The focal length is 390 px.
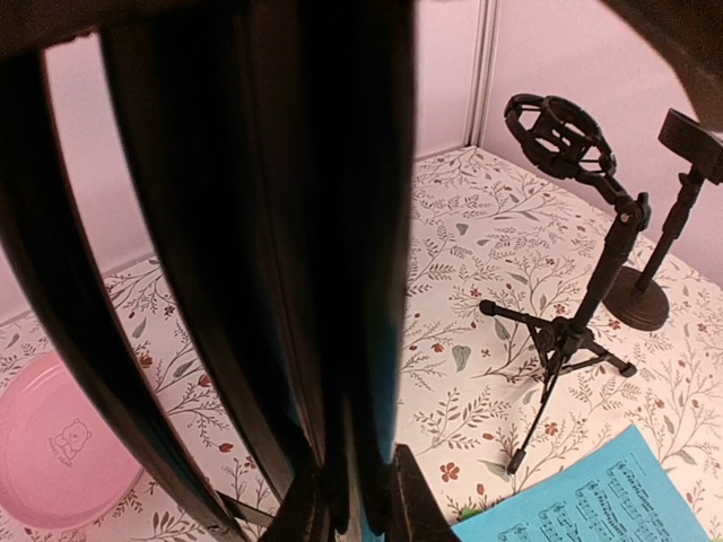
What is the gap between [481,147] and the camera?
83.0 centimetres

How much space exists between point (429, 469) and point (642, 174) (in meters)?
0.613

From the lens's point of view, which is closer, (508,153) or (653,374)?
(653,374)

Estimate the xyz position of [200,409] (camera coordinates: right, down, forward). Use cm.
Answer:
(-14.2, 12.9, 31.1)

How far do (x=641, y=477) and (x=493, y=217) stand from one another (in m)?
0.415

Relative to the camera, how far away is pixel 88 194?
0.404m

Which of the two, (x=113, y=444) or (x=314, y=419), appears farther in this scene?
(x=113, y=444)

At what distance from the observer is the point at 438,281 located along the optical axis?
448 millimetres

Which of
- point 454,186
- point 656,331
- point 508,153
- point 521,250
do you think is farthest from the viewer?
point 508,153

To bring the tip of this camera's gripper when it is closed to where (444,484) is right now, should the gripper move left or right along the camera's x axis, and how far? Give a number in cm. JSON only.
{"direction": "right", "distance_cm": 6.8}

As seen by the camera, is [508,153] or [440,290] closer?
[440,290]

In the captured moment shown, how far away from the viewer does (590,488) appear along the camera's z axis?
0.811 ft

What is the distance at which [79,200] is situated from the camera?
398 millimetres

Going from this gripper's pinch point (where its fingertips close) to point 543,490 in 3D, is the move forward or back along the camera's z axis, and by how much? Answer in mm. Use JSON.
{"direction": "forward", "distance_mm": 158}

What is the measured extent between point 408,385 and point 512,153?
0.628 m

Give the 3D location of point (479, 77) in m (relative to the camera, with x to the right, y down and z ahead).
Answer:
(0.258, -0.400, 0.724)

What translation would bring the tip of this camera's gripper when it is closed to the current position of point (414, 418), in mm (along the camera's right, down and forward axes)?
(48, 80, 219)

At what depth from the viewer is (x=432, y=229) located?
53.0 cm

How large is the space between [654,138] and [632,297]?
318 millimetres

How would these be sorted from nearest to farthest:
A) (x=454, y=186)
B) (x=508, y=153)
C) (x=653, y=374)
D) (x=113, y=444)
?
(x=113, y=444), (x=653, y=374), (x=454, y=186), (x=508, y=153)

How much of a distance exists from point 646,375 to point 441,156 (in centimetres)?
54.2

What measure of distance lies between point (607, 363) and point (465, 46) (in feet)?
2.075

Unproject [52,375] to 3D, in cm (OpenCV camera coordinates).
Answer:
(-31.6, 11.3, 30.1)

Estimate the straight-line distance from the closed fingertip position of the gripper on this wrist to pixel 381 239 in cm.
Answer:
7.1

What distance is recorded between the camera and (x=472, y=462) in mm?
278

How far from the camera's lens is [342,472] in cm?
7.3

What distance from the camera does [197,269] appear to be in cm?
5.3
